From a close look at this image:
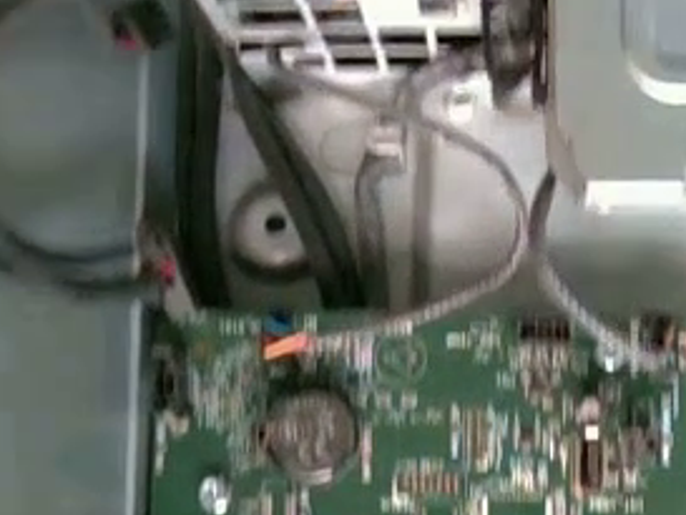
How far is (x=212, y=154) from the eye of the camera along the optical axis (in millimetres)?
272

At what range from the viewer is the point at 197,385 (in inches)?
9.69

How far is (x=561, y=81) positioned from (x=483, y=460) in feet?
0.340

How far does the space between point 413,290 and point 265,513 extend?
68 mm

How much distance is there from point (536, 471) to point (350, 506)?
4.5cm

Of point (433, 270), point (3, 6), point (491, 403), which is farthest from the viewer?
point (433, 270)

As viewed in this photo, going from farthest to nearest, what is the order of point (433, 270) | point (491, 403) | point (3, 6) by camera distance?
point (433, 270)
point (491, 403)
point (3, 6)

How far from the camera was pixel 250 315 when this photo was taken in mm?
248

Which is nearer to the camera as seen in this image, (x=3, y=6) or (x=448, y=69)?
(x=3, y=6)

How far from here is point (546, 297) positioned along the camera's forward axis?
0.247 meters

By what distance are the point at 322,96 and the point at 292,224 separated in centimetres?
3.7

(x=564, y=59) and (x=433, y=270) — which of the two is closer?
(x=564, y=59)

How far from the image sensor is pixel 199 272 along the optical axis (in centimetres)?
26.1

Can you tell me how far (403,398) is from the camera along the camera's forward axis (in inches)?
9.33

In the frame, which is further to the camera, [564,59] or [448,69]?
[448,69]

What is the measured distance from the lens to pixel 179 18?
0.270 m

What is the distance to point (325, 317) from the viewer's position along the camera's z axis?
0.245m

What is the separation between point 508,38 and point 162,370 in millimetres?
113

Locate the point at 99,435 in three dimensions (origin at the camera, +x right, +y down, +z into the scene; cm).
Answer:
(-5.3, 4.0, 22.3)

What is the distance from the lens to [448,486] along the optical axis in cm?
23.1

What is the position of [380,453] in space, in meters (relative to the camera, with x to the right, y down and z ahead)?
(0.009, 0.047, 0.236)

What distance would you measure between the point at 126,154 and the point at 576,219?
0.111 metres

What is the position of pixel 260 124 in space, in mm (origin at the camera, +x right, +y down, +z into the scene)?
(-20, -33, 265)
